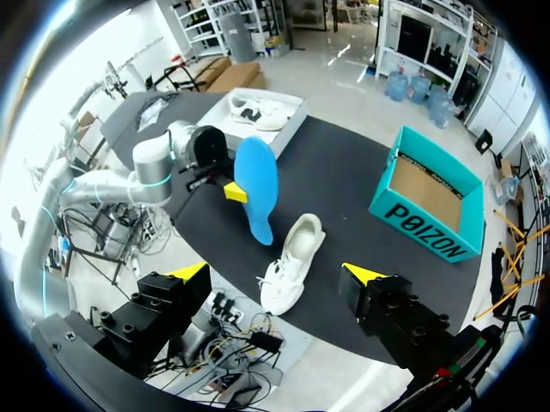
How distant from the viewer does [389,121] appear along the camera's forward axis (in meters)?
1.63

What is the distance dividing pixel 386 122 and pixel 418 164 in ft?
4.91

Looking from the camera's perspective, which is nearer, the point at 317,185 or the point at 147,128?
the point at 317,185

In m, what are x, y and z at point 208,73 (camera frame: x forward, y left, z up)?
(1.938, 0.949, 1.799)

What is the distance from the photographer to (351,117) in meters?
1.72

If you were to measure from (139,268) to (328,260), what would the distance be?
72.95 inches

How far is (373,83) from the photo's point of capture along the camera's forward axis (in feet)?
6.38

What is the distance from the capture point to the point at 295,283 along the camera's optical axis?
40.2cm

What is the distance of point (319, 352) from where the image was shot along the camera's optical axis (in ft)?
3.00

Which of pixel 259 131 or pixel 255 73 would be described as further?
pixel 255 73

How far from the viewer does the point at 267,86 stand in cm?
217.4

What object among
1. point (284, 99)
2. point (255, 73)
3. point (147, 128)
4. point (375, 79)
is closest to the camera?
point (284, 99)

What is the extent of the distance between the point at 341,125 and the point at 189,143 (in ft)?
5.77

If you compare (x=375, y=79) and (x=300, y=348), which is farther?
(x=375, y=79)

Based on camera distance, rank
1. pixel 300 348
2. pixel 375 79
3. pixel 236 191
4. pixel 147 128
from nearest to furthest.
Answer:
pixel 236 191
pixel 300 348
pixel 147 128
pixel 375 79

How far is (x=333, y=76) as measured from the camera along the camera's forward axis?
6.885 ft

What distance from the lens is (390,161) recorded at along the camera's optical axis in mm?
464

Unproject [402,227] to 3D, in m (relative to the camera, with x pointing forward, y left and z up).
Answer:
(0.453, -0.383, -0.075)

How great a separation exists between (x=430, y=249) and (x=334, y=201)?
1.262 ft

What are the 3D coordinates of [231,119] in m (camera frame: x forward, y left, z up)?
(0.787, 0.214, 0.394)

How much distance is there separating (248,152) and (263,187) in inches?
2.01

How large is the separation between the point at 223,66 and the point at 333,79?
163.9 cm

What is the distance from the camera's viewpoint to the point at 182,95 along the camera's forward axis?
3.434ft
